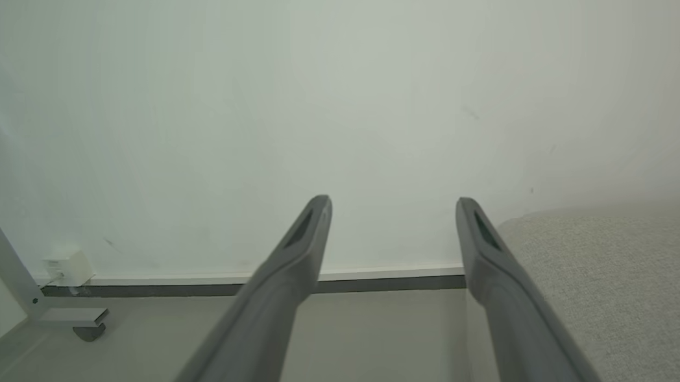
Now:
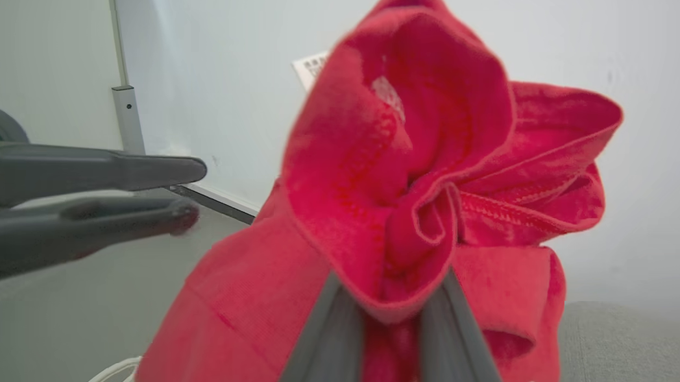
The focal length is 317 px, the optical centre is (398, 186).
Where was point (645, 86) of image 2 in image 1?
[449, 27]
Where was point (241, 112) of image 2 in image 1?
[73, 171]
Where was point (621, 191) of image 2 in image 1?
[466, 124]
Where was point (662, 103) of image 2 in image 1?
[468, 38]
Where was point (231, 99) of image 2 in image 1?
[57, 160]
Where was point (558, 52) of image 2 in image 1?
[370, 16]
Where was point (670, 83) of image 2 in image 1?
[467, 19]
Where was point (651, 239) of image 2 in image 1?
[503, 157]
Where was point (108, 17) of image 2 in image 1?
out of view
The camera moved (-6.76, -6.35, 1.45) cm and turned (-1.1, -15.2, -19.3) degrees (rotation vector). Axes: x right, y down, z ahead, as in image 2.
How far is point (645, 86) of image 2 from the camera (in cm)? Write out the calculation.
Match in image 1: (449, 27)
Lens distortion: too large to triangulate
Depth ≈ 47.6 cm
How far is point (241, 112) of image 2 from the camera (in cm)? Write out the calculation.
Match in image 1: (73, 171)
Lens distortion: too large to triangulate
Depth ≈ 85.7 cm
